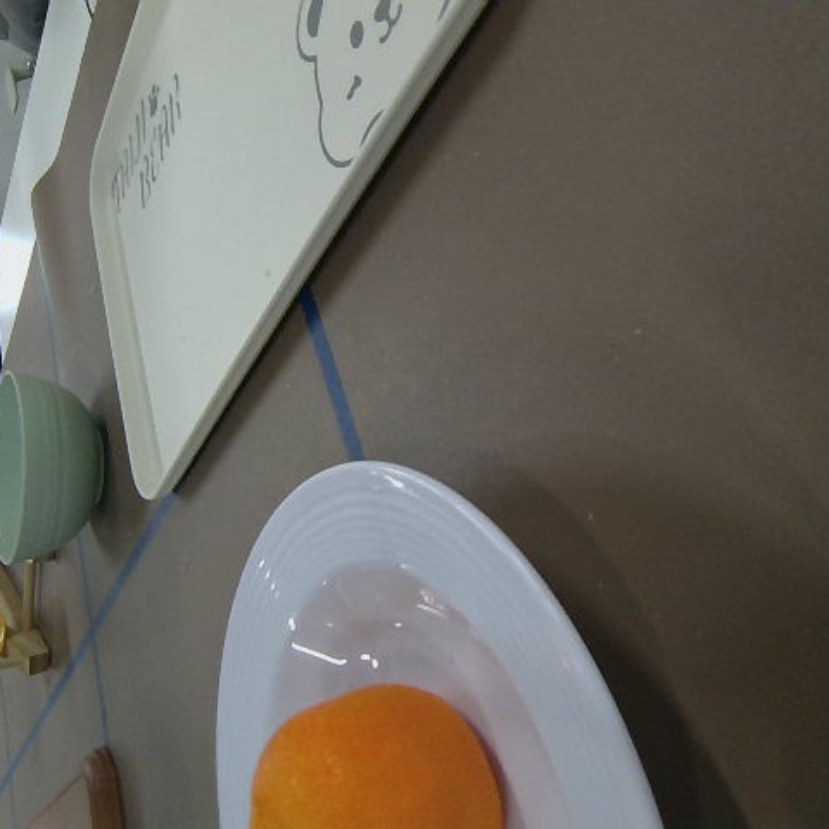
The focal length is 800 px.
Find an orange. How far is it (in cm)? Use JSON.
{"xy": [386, 755], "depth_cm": 20.8}
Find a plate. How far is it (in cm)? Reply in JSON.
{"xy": [377, 579], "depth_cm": 24.0}
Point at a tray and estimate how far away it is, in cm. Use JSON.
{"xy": [254, 116], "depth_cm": 36.8}
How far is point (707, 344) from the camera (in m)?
0.181
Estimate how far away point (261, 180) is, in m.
0.361
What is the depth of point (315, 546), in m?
0.256
